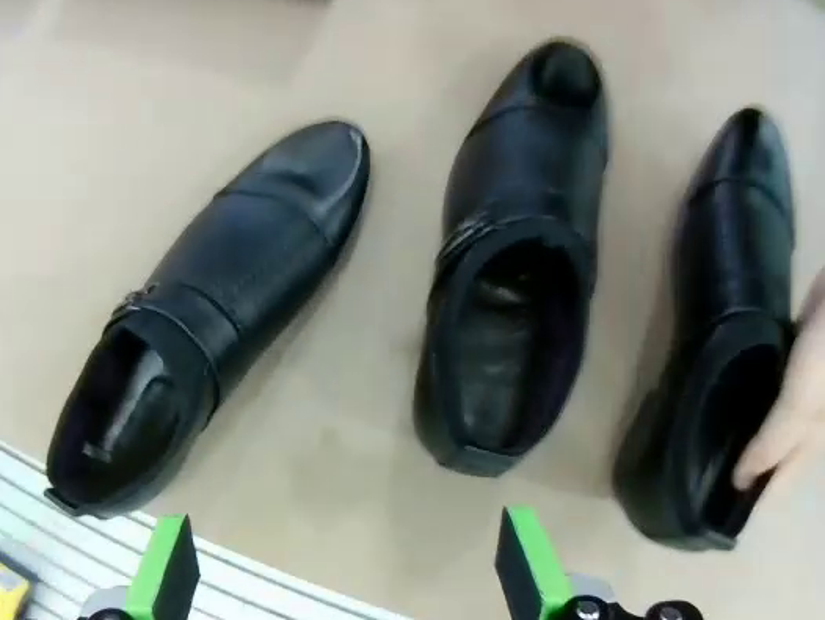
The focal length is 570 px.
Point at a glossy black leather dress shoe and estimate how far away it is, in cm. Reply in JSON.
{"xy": [179, 342], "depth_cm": 26.3}
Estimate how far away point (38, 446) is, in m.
0.368
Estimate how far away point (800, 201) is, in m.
0.316
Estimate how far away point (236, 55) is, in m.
0.348
